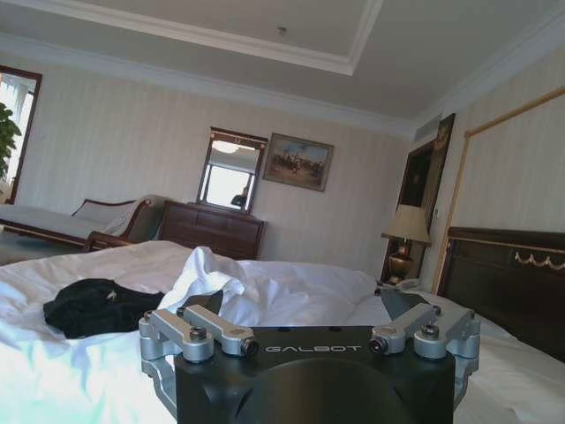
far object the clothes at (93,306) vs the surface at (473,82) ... surface at (473,82)
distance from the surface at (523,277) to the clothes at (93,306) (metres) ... 1.9
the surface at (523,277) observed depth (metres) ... 1.7
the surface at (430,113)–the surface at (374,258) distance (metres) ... 1.8
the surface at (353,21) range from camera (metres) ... 2.7
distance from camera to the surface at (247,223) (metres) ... 3.8
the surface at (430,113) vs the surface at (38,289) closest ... surface at (38,289)
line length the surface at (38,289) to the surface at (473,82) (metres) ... 3.2
